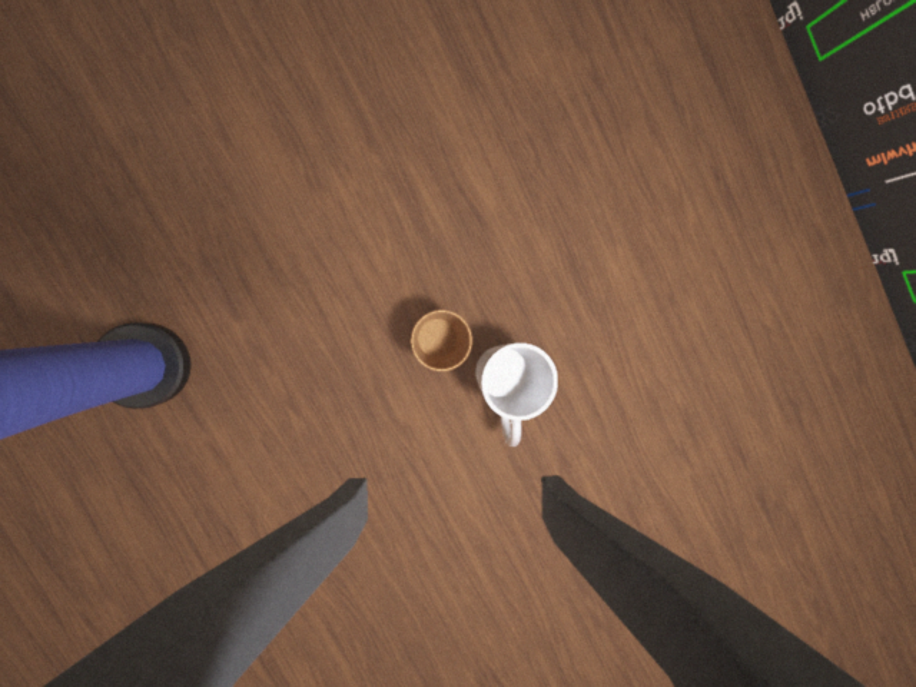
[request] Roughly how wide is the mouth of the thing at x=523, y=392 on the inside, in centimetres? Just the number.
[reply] 6.9
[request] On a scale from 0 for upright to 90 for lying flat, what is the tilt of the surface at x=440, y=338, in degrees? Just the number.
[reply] 90
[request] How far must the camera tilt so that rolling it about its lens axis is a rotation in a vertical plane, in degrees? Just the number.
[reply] 83
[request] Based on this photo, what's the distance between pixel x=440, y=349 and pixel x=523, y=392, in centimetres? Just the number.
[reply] 10.6
